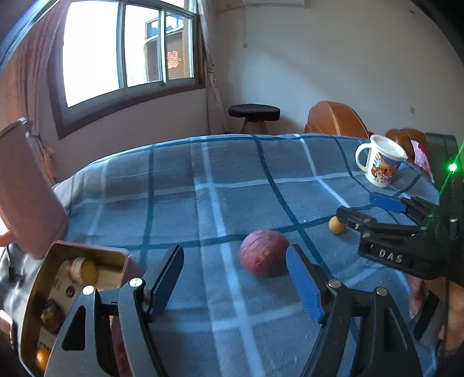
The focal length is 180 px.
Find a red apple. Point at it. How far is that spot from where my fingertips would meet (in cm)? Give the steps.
Where the fingertips would meet: at (233, 246), depth ≈ 13.1 cm
Red apple: at (264, 257), depth ≈ 15.0 cm
Forward = object depth - fingertip depth = 15.0 - 13.1 = 1.9 cm
Right of the fingertips ≈ 2.7 cm
Down from the fingertips ≈ 1.5 cm
Total distance = sqrt(forward^2 + right^2 + down^2) = sqrt(1.9^2 + 2.7^2 + 1.5^2) = 3.6 cm
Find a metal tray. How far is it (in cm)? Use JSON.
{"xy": [87, 249], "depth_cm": 14.5}
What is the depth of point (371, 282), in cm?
15.1
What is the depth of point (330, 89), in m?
1.749
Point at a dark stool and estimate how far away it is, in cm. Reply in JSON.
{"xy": [254, 112], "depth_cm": 179.0}
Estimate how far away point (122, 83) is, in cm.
92.4
